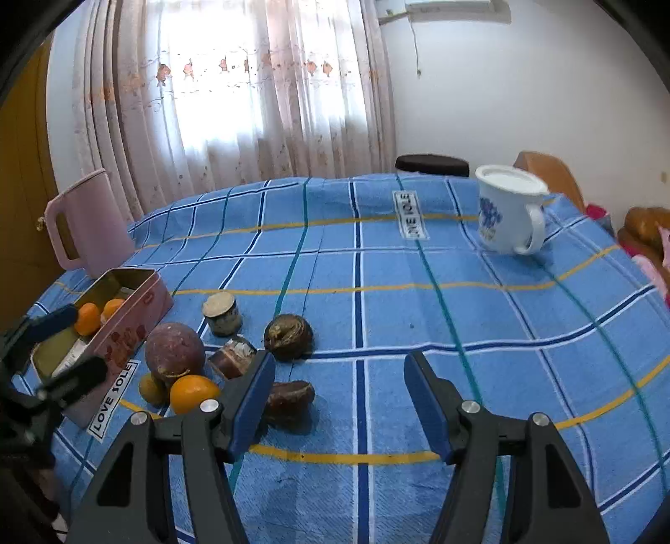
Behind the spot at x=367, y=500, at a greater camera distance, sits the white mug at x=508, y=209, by 13.9cm.
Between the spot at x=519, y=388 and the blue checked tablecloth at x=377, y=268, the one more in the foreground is the spot at x=519, y=388.
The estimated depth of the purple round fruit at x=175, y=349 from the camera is 15.0cm.
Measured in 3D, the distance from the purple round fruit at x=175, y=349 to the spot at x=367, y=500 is 15.4cm.
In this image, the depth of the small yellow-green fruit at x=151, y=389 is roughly 14.8cm.
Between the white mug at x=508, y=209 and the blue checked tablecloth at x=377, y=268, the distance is 17.3cm.
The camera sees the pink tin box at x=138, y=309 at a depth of 21.1cm.
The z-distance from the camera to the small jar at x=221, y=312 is 20.3cm.
